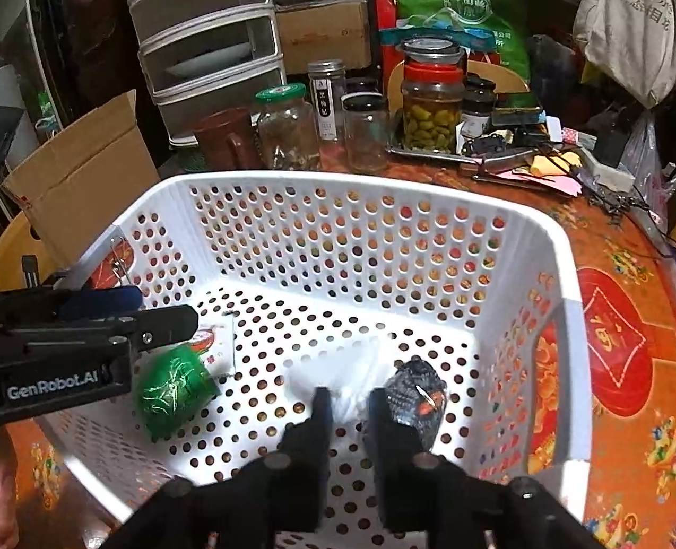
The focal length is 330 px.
Between point <316, 506> and point <433, 64>, the lens is nearest to point <316, 506>.
Point <280, 78> is at a depth of 49.6cm.
Of point <405, 83> and point <148, 250>, the one in front from the camera's view is point <148, 250>.
The estimated depth of point <569, 352> from the camera is 10.0cm.
Looking through the camera, point <523, 110> is about 38.1cm away.
Point <569, 352> and point <280, 78> sit about 57.9cm from each other.
